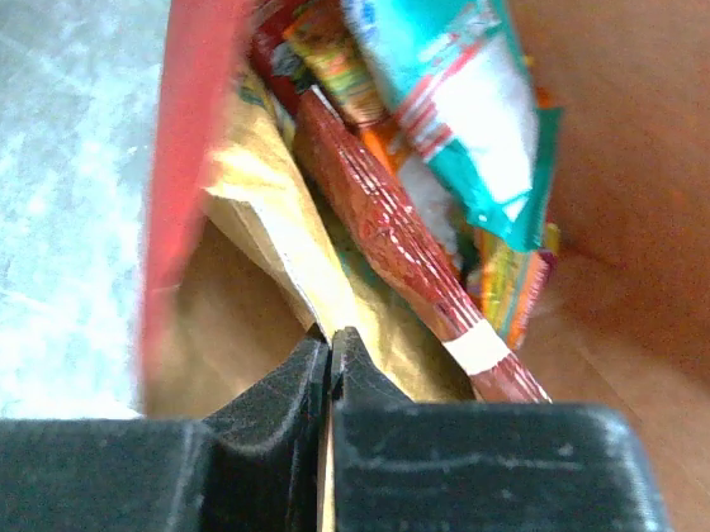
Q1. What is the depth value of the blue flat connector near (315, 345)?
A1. No blue flat connector visible

Q2. Find the distance between the long red packet near (408, 252) and the camera.
A2. Approximately 16.6 cm

